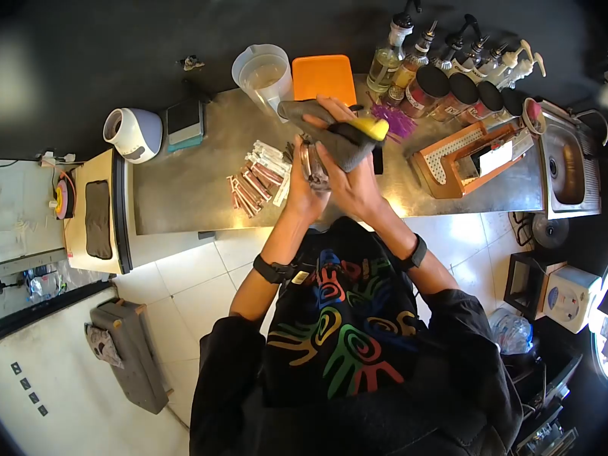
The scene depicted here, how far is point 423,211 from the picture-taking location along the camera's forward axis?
624 millimetres

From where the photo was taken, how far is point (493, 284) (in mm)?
1331

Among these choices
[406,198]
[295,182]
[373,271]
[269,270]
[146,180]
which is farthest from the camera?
[146,180]

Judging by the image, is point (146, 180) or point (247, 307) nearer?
point (247, 307)

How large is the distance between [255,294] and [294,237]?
11.8 centimetres

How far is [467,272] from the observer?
1368mm

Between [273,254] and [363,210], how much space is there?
5.93 inches

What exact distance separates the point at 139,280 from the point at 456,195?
2101mm

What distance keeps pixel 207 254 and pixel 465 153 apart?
155.7 cm

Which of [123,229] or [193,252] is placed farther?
[193,252]

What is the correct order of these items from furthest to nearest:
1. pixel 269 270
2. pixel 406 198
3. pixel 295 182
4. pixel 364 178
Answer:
1. pixel 406 198
2. pixel 269 270
3. pixel 295 182
4. pixel 364 178

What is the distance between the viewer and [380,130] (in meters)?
0.207

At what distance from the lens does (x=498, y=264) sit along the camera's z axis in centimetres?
130.2

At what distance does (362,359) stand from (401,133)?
61.2cm

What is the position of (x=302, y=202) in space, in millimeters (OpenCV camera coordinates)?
(-2, -36, 327)

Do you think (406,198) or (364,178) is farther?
(406,198)

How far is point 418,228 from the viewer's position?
4.452 feet

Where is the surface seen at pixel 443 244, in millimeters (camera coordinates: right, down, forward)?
(946, 112, 1373)

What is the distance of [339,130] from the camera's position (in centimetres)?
23.8

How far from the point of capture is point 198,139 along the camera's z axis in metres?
0.657

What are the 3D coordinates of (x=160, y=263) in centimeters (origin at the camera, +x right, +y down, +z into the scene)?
(-107.7, 27.0, 150.7)

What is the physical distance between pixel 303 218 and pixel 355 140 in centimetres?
14.5

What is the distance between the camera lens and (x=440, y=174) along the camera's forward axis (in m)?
0.589
